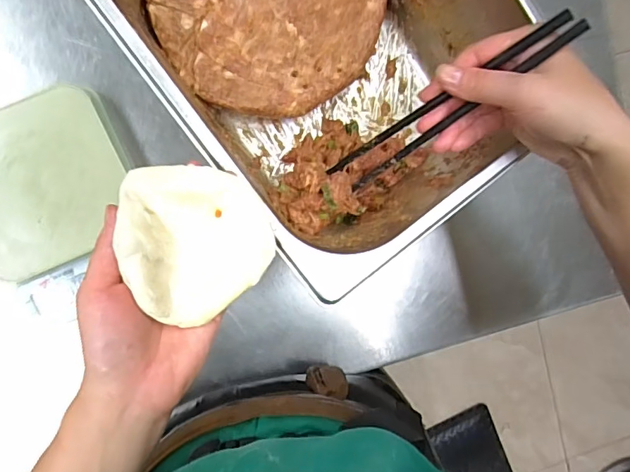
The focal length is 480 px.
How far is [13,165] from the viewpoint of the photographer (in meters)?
0.409

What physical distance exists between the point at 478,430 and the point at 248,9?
4.736 ft

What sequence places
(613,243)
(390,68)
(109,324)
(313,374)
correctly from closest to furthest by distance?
1. (109,324)
2. (613,243)
3. (313,374)
4. (390,68)

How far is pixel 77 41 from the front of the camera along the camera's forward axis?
44.7cm

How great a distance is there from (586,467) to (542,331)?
46.6 cm

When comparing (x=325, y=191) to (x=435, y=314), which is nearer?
(x=325, y=191)

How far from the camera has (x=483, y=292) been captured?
20.82 inches

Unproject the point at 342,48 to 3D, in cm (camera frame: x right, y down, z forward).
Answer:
(2.6, -17.4, 44.8)

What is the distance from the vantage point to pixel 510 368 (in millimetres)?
1546

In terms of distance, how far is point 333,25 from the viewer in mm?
440

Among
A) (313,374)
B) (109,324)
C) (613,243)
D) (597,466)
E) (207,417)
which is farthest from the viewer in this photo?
(597,466)

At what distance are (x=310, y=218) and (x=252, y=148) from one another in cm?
12.7

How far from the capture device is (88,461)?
0.277 m

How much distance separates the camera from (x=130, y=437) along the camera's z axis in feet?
0.923

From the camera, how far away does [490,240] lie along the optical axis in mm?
527

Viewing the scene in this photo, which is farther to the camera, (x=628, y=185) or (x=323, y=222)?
(x=323, y=222)

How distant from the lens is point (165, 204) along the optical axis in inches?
11.92

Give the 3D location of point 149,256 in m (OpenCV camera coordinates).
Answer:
(-0.099, 0.012, 0.288)

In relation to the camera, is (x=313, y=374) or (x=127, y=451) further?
(x=313, y=374)

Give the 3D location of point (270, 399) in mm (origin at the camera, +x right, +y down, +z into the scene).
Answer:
(-36, 130, 383)

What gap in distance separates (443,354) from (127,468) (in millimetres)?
1303

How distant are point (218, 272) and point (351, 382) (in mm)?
219

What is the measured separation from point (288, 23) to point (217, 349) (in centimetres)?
31.6
